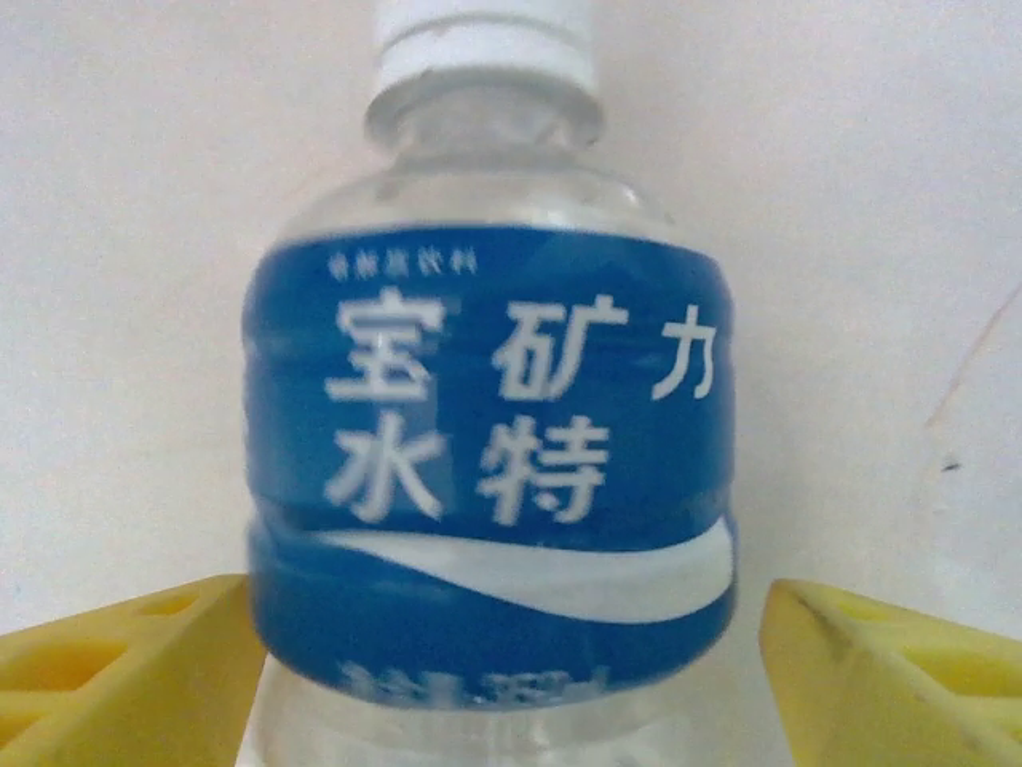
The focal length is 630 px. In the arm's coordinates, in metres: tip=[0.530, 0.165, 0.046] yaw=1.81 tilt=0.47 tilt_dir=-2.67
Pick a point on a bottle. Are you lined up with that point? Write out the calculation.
Bottle: pixel (491, 392)
Going straight down, the gripper lands at: (516, 607)
Error right in the image ≈ 0.000 m
Error up in the image ≈ 0.033 m
Image right, in the arm's axes = (cos(yaw), sin(yaw)) = (cos(1.81), sin(1.81)) = (-0.237, 0.972)
Image up, in the arm's axes = (-sin(yaw), cos(yaw)) = (-0.972, -0.237)
Move = error right · image right + error up · image up = 0.000 · (-0.237, 0.972) + 0.033 · (-0.972, -0.237) = (-0.032, -0.008) m
Target = tip + move = (0.530, 0.165) + (-0.032, -0.008) = (0.498, 0.157) m
Distance to move = √((-0.032)² + (-0.008)²) = 0.033 m
Lined up (within 0.02 m)? 0.033 ≥ 0.02, so no
